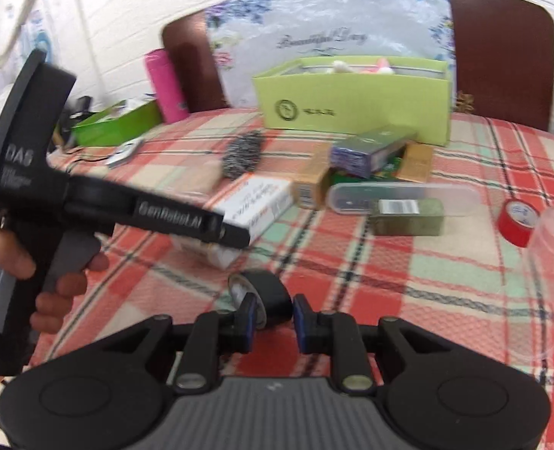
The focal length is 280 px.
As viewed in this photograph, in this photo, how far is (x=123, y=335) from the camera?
0.239ft

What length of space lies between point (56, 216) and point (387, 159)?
26.5 cm

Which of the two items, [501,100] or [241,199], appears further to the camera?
[501,100]

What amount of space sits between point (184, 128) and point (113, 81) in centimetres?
50.1

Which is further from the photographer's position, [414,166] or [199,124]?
[199,124]

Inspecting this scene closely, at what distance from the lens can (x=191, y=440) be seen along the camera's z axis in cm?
3.7

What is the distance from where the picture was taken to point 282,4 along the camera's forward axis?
41.1 cm

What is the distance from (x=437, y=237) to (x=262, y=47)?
1.599 feet

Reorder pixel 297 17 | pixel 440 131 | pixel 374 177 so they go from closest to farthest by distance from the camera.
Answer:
pixel 374 177 → pixel 440 131 → pixel 297 17

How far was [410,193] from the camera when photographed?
218 mm

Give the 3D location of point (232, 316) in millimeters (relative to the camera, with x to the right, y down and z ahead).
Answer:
(-16, 33, 99)

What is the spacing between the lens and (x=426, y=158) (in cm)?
25.8

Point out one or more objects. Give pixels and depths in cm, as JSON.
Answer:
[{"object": "black tape roll", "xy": [263, 298], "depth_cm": 12.8}]

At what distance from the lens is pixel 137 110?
0.584 meters

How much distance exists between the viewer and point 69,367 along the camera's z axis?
0.160 feet

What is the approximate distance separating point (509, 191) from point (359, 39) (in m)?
0.353

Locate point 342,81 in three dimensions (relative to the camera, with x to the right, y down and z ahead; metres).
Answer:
(0.084, -0.182, 0.321)

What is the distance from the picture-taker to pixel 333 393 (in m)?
0.052
